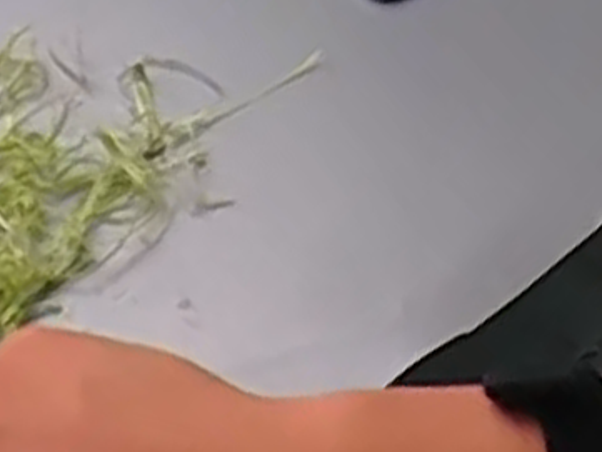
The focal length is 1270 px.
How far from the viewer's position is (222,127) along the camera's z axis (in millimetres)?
483

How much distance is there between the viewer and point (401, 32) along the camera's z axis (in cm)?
51.8

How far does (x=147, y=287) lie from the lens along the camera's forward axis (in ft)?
1.41

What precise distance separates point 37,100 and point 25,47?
0.096 ft

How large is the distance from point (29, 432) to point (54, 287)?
0.478 ft

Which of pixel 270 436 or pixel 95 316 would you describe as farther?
pixel 95 316

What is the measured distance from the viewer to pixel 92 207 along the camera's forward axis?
452 millimetres

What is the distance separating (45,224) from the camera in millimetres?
446

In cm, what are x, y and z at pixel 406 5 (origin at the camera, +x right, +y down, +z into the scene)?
(4.3, -9.1, 52.5)

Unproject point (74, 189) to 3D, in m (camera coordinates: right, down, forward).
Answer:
(-0.079, -0.013, 0.457)

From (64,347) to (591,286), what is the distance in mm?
1315

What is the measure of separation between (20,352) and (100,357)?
0.02 metres

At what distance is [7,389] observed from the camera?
0.30 meters

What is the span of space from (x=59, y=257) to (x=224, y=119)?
0.09 m

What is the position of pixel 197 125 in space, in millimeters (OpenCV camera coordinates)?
(-38, -37, 479)

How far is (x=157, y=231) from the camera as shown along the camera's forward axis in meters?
0.44

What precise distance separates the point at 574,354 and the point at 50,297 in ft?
3.99

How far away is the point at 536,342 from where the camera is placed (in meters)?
1.53

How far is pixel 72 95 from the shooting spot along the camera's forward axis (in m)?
0.51
